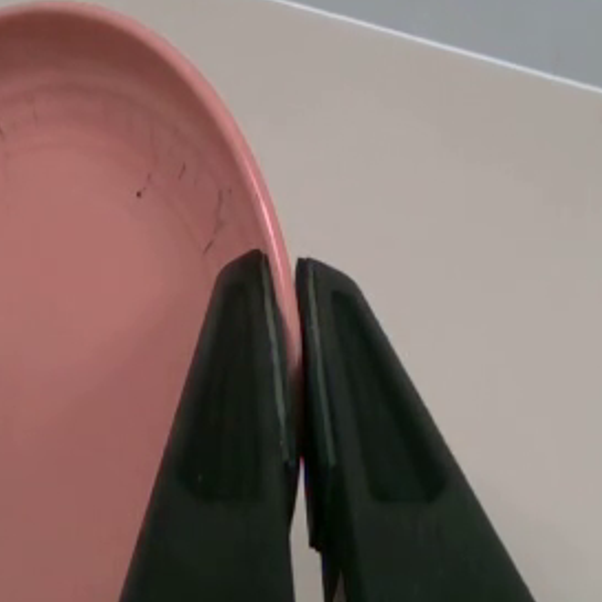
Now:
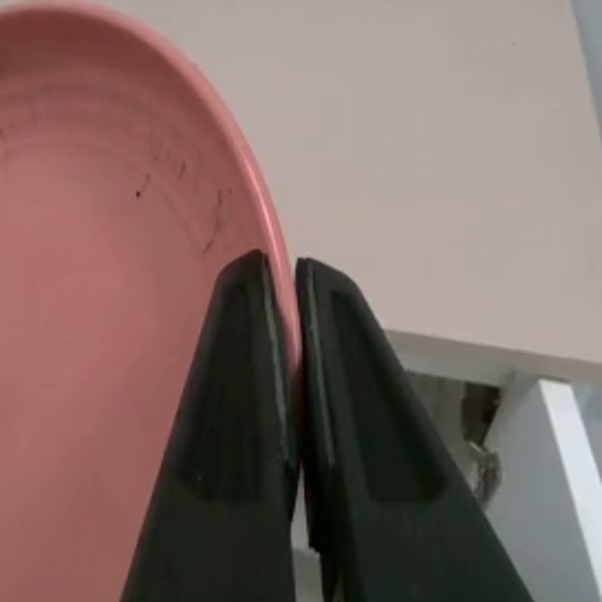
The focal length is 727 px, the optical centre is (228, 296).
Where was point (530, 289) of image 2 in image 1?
out of view
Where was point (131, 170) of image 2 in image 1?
moved
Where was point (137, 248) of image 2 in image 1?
moved
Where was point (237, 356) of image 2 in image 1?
on the gripper
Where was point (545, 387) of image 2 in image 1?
out of view
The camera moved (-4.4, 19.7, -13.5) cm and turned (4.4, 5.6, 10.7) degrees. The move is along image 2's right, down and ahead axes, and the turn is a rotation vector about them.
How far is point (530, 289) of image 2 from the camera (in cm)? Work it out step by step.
Same point in image 1: out of view, so can't triangulate
Estimated depth: about 47.1 cm
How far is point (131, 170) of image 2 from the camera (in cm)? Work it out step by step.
Same point in image 1: it moved, so can't triangulate
Estimated depth: about 16.3 cm
